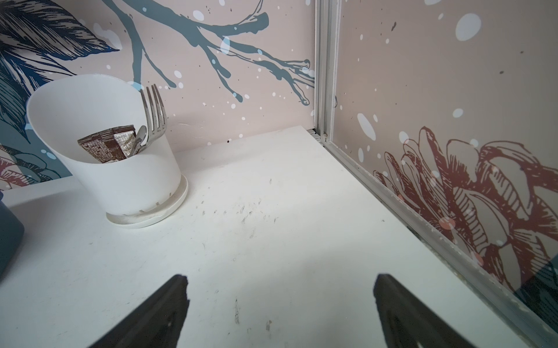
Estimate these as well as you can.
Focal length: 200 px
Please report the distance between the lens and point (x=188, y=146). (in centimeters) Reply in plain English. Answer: The depth of point (x=188, y=146) is 48.8 centimeters.
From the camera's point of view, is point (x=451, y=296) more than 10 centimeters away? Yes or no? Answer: yes
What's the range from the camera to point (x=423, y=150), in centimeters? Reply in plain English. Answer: In this image, the depth of point (x=423, y=150) is roughly 29.9 centimeters.
